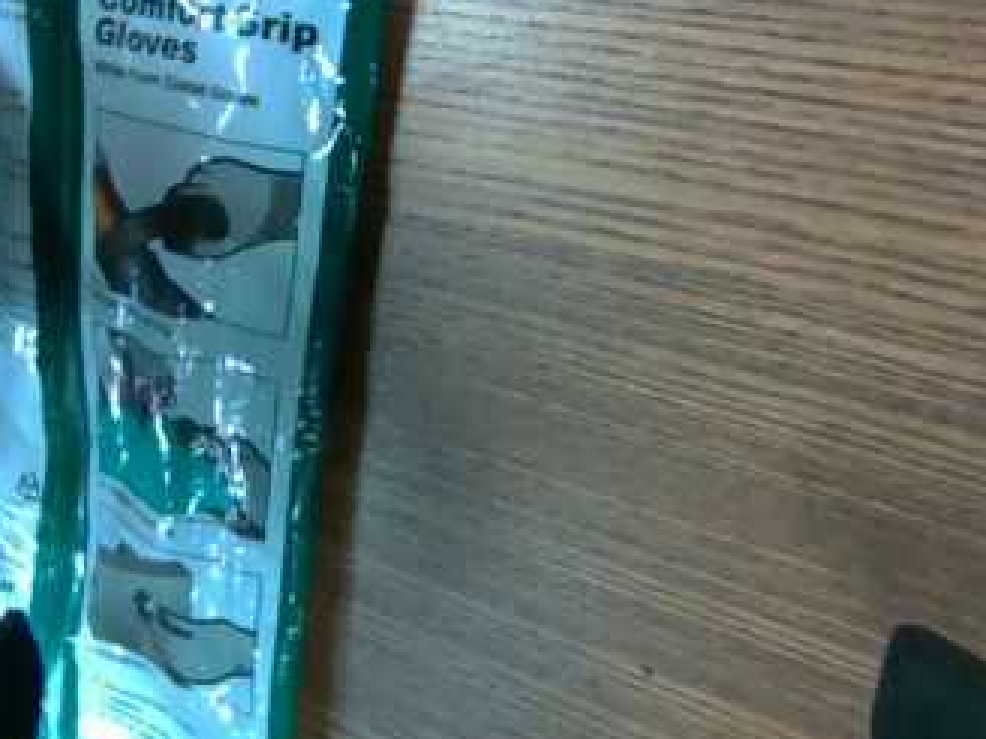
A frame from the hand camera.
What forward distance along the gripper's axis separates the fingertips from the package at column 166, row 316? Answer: 11.4 centimeters
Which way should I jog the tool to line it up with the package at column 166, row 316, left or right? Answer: Left
